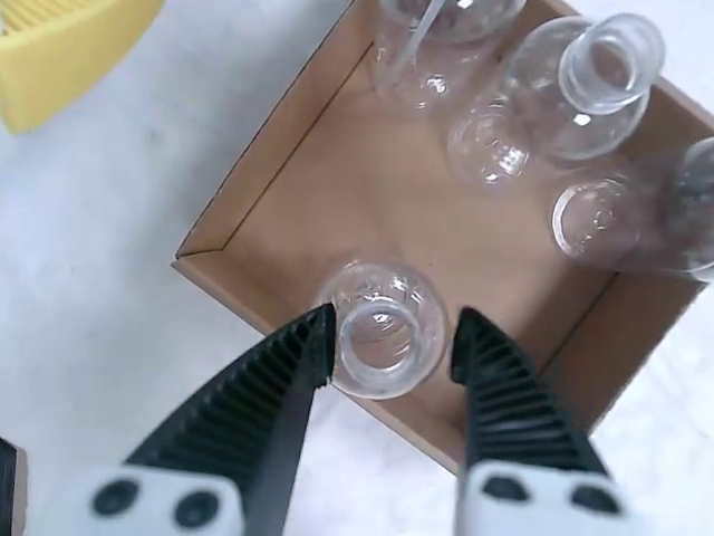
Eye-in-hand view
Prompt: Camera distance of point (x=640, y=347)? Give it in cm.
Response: 18.4

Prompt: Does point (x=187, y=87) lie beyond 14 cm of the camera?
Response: Yes

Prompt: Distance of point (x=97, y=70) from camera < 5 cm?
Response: No

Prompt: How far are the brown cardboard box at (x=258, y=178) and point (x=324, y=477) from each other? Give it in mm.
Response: 136

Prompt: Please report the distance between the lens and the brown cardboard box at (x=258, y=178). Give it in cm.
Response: 20.7

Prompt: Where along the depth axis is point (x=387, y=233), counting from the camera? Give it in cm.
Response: 23.3

